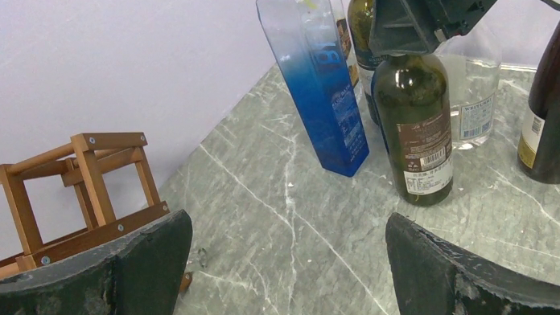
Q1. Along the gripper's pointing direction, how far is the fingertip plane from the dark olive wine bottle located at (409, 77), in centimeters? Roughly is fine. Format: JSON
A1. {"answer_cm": 20}

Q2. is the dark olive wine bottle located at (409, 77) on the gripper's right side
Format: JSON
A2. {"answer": true}

